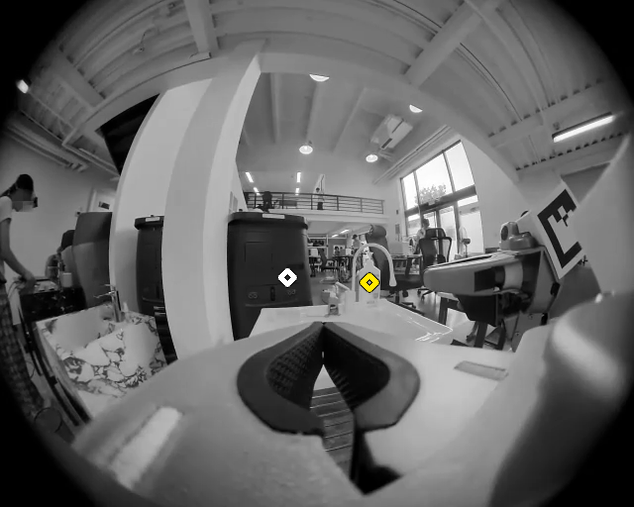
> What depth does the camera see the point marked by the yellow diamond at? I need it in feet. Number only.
2.4
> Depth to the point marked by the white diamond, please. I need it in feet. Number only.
3.0
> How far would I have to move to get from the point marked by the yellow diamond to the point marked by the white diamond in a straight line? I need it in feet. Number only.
1.6
